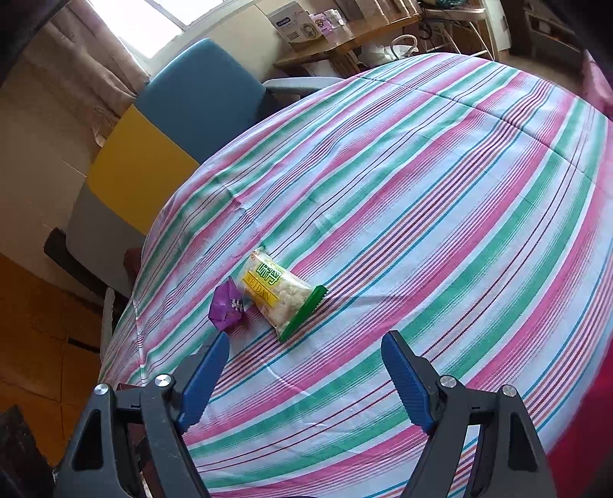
Estimate the camera's range to the snack packet at pixel (x=282, y=297). Report lengths in cm. A rough figure will do. Answer: 21
Estimate the camera's range to the spot at (x=284, y=256). Report lengths in cm. A rough figure will do. Answer: 26
Estimate the camera's range to the purple packet at pixel (x=227, y=305). Report lengths in cm. A rough figure will do. Answer: 22
Estimate the camera's range to the spot at (x=381, y=181). Report lengths in cm. A rough figure will do. Answer: 22
Estimate the camera's range to the spot at (x=361, y=209). Report lengths in cm. A rough figure will do. Answer: 23
Estimate the camera's range to the spot at (x=425, y=284). Report lengths in cm. A rough figure will do. Answer: 16
